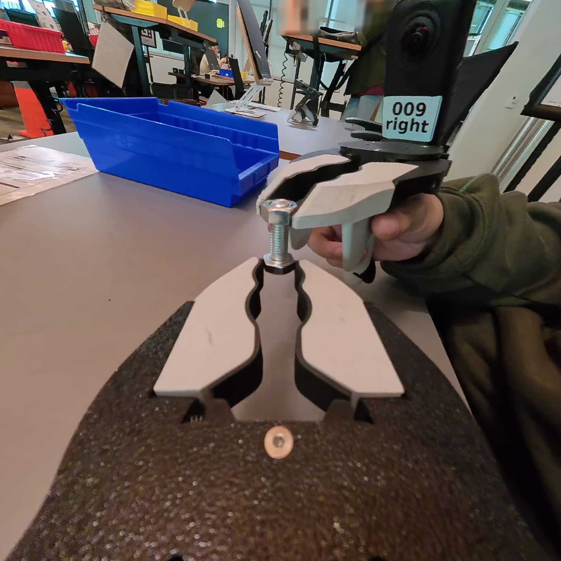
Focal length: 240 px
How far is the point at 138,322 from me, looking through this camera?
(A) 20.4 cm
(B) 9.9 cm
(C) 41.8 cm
(A)
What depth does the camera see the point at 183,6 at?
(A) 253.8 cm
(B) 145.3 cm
(A)
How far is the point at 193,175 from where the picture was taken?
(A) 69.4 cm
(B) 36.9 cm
(B)
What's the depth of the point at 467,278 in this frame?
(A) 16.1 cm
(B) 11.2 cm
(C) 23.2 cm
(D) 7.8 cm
(C)
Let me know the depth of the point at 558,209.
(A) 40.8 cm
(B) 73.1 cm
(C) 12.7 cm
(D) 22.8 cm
(D)
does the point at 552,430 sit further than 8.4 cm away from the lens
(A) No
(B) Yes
(B)
